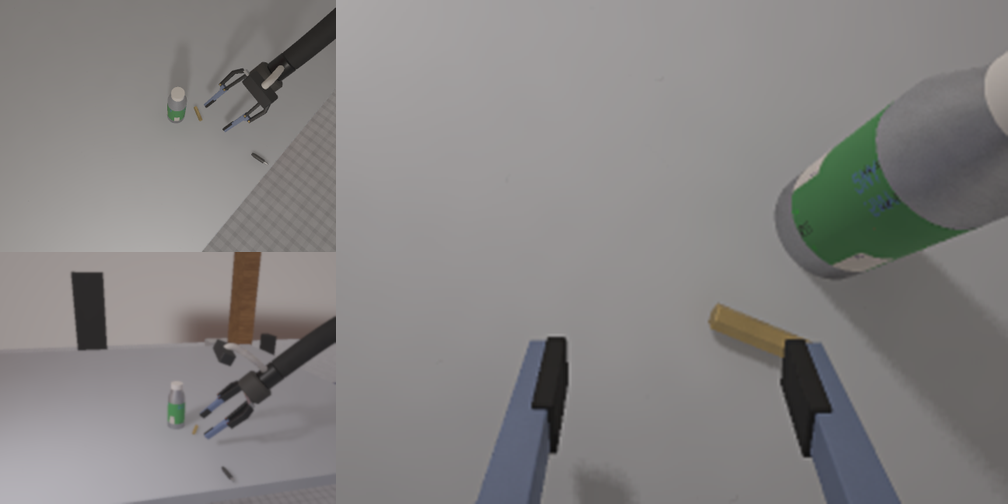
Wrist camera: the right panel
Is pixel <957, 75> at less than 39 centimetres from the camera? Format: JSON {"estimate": true}
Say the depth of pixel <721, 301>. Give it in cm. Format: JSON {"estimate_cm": 23.3}
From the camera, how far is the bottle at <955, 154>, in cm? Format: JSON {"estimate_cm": 16.2}
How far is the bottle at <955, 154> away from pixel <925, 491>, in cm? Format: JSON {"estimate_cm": 13.4}
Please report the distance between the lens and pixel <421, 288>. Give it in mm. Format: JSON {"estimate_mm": 204}
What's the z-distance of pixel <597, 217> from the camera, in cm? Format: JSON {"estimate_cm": 22.7}
